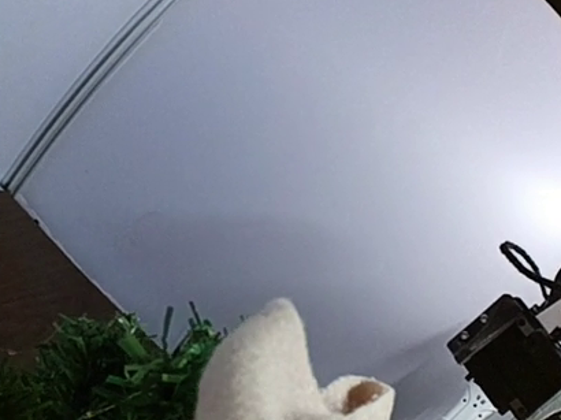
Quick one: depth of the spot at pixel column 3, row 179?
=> 28.9in
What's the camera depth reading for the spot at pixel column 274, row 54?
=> 29.6in
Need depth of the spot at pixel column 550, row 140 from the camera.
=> 29.1in
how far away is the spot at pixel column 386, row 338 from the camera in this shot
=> 29.8in
